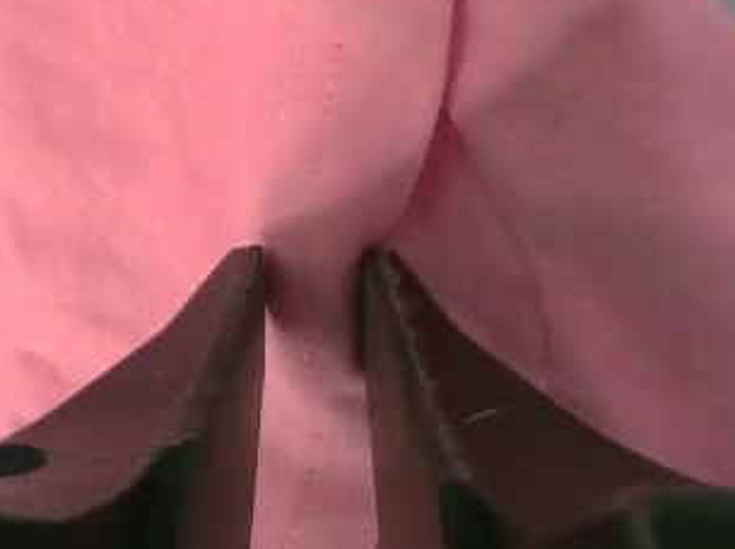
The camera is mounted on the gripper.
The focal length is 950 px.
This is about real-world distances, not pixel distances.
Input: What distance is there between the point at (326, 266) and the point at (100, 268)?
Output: 1.9 inches
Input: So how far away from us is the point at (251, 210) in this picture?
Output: 6.1 inches
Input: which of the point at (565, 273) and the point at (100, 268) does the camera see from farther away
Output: The point at (100, 268)
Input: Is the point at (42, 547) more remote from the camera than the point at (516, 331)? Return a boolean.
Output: False
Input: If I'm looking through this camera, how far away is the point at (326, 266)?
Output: 5.8 inches
